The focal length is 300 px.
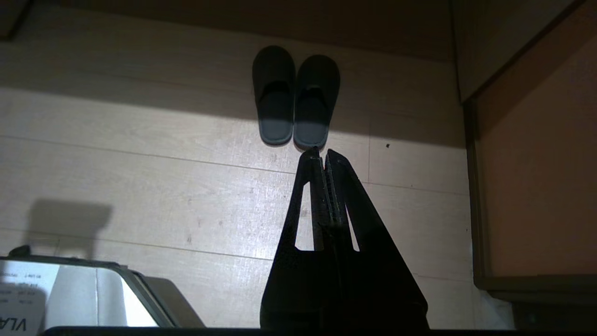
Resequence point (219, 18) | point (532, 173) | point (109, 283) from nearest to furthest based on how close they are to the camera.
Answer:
point (109, 283)
point (532, 173)
point (219, 18)

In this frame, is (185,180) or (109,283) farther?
(185,180)

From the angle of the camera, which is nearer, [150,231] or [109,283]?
[109,283]

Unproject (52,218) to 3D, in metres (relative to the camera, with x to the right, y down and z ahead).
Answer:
(-0.520, 0.104, 0.624)

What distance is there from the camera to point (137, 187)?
26.00 inches

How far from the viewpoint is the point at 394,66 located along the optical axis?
82.4 cm

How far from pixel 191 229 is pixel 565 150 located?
70.6 centimetres

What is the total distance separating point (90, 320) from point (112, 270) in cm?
6.0

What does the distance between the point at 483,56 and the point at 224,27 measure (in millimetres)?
666

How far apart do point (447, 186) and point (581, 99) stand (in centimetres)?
30.2

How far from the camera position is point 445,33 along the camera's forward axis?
0.876m

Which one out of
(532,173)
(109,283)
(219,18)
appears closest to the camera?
(109,283)

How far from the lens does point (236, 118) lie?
0.734 metres

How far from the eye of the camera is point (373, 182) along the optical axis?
710 mm

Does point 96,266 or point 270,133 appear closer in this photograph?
point 96,266

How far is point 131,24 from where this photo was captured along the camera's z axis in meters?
0.799

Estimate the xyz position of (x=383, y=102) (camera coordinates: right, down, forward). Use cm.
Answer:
(21.4, -17.1, 78.1)

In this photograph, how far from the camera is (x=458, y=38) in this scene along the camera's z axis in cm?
84.2

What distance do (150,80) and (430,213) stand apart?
74.9 centimetres

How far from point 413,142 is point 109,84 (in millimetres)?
765

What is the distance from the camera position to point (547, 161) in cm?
52.9

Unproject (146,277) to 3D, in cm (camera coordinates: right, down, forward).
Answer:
(-31.1, 21.9, 60.2)

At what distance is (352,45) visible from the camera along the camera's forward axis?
0.835m
